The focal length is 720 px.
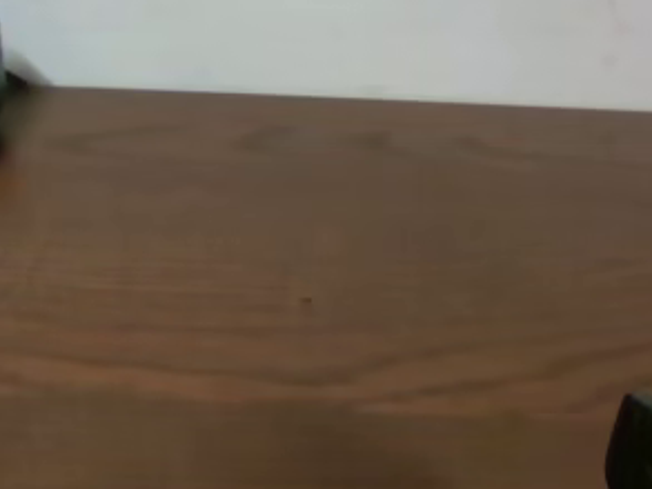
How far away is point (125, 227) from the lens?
425 millimetres

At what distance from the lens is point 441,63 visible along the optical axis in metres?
0.61

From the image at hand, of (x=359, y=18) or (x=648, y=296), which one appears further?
(x=359, y=18)

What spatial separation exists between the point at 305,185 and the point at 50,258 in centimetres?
17.7

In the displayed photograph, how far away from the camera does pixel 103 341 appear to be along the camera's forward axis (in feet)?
1.13

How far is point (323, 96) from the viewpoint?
0.61 meters

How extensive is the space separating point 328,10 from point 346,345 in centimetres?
31.7

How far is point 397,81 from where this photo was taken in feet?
2.01

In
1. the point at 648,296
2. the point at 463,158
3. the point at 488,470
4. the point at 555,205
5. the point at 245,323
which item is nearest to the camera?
the point at 488,470

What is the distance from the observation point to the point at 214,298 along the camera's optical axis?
1.250ft

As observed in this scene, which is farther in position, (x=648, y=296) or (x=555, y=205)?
(x=555, y=205)

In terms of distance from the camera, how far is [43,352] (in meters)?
0.33

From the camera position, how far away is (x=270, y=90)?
1.989ft

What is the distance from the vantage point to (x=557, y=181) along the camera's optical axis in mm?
527

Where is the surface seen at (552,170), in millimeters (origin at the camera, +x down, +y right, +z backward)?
(-54, 160, -539)

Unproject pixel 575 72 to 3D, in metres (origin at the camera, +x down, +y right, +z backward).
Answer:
(-0.145, 0.205, -0.624)

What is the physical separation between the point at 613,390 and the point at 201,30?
0.40 m

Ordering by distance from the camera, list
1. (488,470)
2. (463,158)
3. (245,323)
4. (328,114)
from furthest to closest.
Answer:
1. (328,114)
2. (463,158)
3. (245,323)
4. (488,470)

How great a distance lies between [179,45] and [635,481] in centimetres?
53.8

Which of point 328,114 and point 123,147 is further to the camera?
point 328,114

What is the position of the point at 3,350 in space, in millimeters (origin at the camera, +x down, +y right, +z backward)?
(51, -154, -331)

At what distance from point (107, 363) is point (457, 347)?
0.557ft

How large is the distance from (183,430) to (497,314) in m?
0.18
